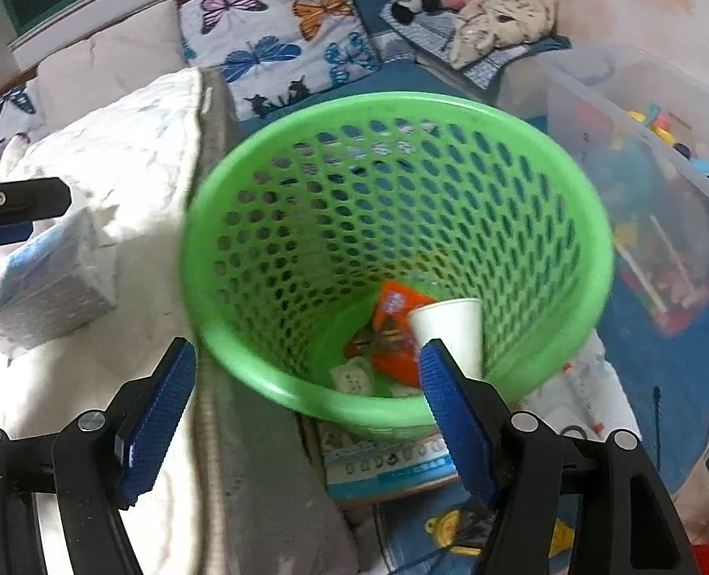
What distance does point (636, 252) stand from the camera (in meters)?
0.434

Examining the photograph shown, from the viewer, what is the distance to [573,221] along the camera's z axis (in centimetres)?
22.1

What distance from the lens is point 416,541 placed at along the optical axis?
357 mm

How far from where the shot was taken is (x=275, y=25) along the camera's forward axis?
3.064ft

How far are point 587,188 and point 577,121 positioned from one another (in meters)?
0.340

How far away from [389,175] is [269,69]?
0.894 m

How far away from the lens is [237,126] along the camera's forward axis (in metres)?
0.436

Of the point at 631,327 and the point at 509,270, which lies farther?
the point at 631,327

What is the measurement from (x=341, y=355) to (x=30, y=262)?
0.317 m

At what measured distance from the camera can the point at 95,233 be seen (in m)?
0.205

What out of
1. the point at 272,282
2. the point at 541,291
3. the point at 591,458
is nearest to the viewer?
the point at 591,458

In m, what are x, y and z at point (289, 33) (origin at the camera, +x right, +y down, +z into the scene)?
(-0.178, -0.759, 0.956)

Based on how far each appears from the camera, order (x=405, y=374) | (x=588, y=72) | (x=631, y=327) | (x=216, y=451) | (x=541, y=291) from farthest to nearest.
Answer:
(x=588, y=72) → (x=631, y=327) → (x=405, y=374) → (x=541, y=291) → (x=216, y=451)

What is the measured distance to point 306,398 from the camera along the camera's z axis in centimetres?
15.7

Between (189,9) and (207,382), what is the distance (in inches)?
47.69

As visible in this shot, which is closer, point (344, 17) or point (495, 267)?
point (495, 267)

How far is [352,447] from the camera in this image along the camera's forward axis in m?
0.375

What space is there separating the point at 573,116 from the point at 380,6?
3.182ft

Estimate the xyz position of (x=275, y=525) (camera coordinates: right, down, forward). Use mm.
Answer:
(-37, 126, 170)

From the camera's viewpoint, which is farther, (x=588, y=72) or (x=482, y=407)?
(x=588, y=72)

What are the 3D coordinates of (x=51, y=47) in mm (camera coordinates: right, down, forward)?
(-1600, -1255, 1250)

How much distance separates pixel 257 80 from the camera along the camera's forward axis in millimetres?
1005

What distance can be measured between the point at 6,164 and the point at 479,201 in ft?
2.420
